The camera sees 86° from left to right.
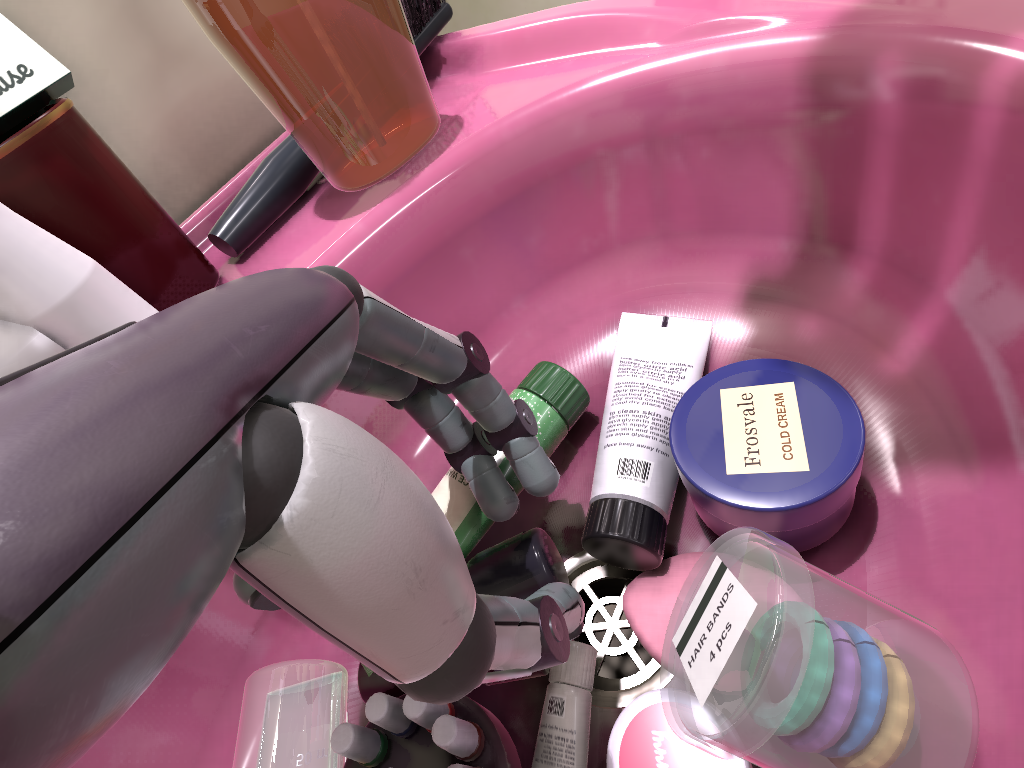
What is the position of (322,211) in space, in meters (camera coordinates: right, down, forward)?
(-0.085, -0.077, 0.245)

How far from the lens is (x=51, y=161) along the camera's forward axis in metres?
0.179

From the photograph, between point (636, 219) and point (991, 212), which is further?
point (636, 219)

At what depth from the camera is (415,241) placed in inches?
9.38

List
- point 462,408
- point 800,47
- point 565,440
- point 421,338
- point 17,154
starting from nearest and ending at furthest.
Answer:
point 421,338, point 17,154, point 800,47, point 565,440, point 462,408

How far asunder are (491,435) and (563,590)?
0.182 feet

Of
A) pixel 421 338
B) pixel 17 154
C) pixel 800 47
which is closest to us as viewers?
pixel 421 338

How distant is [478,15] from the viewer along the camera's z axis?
1749mm

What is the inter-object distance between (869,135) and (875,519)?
13.5 cm

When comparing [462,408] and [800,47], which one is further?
[462,408]

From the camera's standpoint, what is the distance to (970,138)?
16.7 centimetres

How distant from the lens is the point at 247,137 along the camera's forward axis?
288 millimetres

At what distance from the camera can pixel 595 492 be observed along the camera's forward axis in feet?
0.666

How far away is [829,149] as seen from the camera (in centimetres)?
20.8

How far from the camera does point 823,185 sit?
0.217 metres

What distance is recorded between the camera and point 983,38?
0.158 m

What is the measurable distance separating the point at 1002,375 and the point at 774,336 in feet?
0.262

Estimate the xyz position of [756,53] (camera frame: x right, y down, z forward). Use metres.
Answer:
(0.091, -0.124, 0.204)

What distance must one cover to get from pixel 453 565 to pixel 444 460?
6.45 inches

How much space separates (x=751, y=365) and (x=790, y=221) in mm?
85

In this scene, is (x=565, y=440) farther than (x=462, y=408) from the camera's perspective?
No

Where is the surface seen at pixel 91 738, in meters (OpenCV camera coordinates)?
(-0.044, 0.037, 0.058)

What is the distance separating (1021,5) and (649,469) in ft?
0.581
